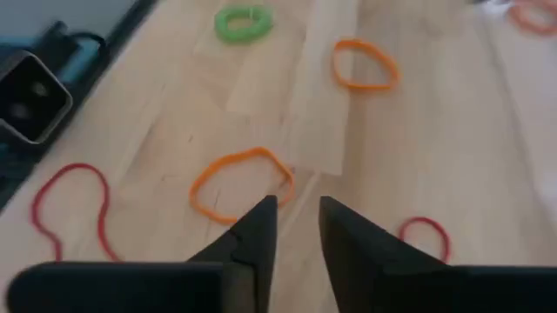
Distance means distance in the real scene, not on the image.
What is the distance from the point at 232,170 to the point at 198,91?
7.5 cm

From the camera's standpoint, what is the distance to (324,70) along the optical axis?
0.239 m

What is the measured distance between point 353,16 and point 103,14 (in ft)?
0.788

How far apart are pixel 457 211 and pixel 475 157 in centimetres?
5.1

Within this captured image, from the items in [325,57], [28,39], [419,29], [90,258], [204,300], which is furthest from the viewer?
[419,29]

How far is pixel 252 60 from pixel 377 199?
0.152 metres

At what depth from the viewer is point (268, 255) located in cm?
7.7

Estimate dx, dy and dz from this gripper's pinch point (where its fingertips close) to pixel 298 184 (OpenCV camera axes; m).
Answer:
(0.004, -0.001, 0.076)

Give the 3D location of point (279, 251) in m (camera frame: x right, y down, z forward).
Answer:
(0.002, 0.054, 0.163)

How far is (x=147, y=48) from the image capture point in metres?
0.240

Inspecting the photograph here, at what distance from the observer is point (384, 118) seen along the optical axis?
0.217 metres

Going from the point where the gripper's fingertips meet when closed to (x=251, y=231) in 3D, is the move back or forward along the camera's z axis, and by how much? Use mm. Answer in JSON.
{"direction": "back", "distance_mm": 36}

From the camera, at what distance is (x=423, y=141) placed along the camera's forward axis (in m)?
0.209

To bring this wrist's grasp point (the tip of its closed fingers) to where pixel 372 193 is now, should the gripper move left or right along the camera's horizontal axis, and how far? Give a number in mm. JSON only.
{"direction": "right", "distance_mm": 53}

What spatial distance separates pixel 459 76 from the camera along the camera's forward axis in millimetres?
247

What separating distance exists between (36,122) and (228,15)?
0.176 metres

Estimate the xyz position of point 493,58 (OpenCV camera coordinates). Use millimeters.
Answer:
(205, -94, 263)

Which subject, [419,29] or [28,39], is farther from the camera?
[419,29]

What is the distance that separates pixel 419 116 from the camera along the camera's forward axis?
0.221 m

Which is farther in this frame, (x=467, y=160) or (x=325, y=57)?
(x=325, y=57)

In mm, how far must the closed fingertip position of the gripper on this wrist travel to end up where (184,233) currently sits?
89

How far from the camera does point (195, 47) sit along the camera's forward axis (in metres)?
0.244

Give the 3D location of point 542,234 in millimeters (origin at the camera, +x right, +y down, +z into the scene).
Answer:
(171, 49, 178)

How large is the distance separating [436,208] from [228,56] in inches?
7.77

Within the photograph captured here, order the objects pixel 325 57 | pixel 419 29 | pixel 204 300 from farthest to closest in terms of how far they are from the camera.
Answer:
1. pixel 419 29
2. pixel 325 57
3. pixel 204 300

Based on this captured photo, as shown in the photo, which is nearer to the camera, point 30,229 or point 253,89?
point 30,229

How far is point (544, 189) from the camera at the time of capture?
195mm
